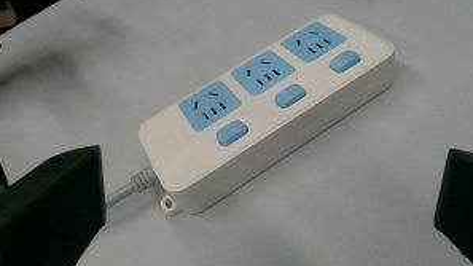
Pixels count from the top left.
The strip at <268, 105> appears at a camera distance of 21.2 cm.
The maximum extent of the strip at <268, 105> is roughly 16.4 cm.
